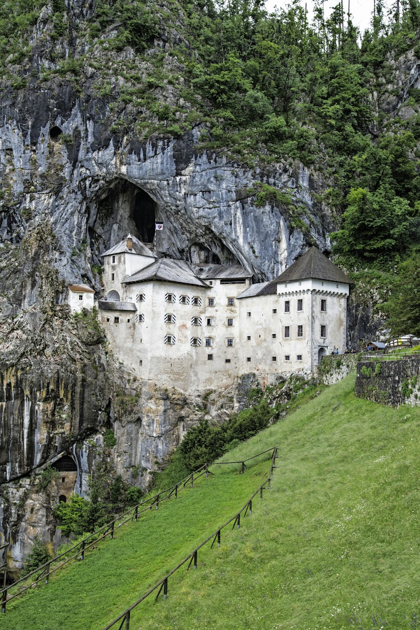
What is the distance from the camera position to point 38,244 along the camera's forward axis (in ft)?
204

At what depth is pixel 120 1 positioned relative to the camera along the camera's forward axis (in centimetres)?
6981

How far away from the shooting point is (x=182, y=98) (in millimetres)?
64750

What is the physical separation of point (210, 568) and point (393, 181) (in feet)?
157

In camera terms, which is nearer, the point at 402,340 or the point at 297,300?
the point at 402,340

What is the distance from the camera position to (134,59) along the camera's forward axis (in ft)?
219

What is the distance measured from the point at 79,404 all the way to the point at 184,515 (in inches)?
1123

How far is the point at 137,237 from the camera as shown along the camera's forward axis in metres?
69.3

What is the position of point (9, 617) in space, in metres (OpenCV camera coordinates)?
(-7.89, 11.86, 24.28)

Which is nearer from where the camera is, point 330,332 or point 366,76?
point 330,332

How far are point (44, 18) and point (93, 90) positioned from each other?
11067 millimetres

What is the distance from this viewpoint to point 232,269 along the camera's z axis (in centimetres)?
6075

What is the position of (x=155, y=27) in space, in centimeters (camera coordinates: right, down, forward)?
(-606, -3186, 6844)

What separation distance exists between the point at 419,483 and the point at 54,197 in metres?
51.9

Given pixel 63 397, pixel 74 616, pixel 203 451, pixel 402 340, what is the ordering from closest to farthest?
1. pixel 74 616
2. pixel 402 340
3. pixel 203 451
4. pixel 63 397

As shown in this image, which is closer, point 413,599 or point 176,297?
point 413,599

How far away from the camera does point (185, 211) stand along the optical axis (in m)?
61.8

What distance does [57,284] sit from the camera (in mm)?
60750

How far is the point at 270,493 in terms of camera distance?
26.3 meters

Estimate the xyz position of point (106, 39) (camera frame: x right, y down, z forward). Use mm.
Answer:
(-11273, -30146, 67625)

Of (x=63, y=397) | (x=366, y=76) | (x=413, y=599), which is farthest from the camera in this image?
(x=366, y=76)

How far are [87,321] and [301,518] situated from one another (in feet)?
129

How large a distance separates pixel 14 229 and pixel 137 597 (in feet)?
160
